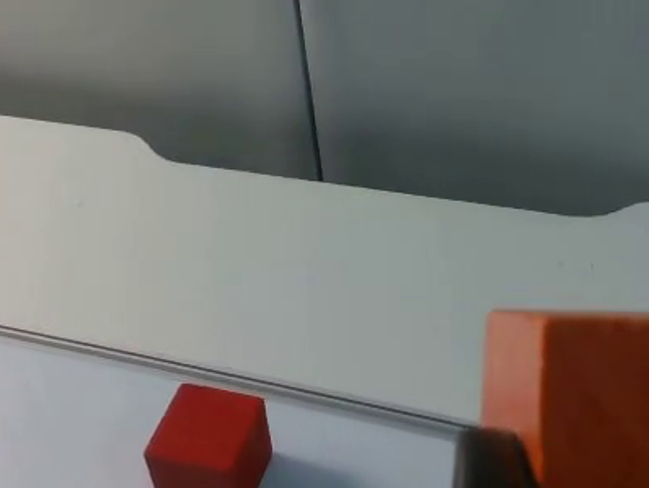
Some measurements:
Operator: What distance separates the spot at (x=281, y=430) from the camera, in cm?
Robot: 59.4cm
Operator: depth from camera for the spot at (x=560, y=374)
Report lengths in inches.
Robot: 4.1in
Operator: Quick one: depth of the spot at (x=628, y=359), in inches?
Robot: 4.1in
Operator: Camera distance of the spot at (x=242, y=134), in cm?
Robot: 85.6cm
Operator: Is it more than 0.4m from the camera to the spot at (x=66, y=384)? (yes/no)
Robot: yes
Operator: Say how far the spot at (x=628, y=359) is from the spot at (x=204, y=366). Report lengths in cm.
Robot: 55.1cm
